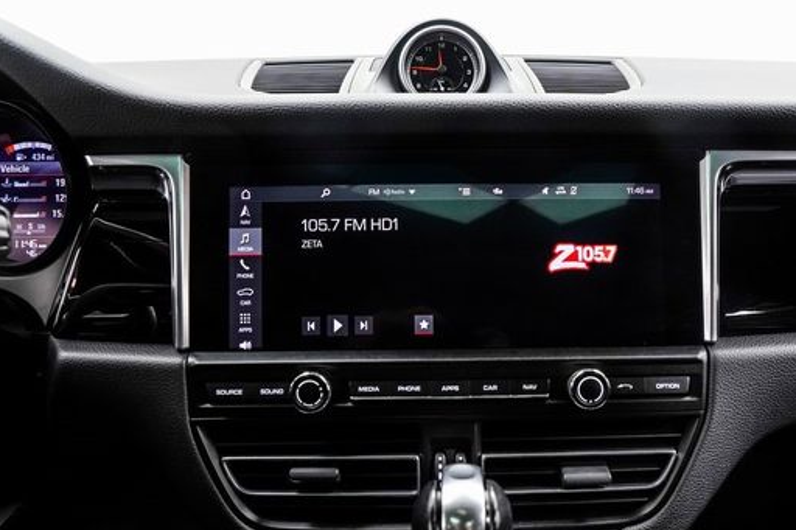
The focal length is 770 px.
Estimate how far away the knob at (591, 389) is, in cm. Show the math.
Endpoints: (567, 389), (610, 389)
Physical span ≈ 2.5 cm
Span in the image = 610 − 567 = 43 px
Distance = focal length × physical span / span in the image = 770 × 2.5 / 43 = 44.8 cm
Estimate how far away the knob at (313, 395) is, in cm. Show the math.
Endpoints: (310, 371), (310, 413)
Physical span ≈ 2.5 cm
Span in the image = 413 − 371 = 42 px
Distance = focal length × physical span / span in the image = 770 × 2.5 / 42 = 45.8 cm
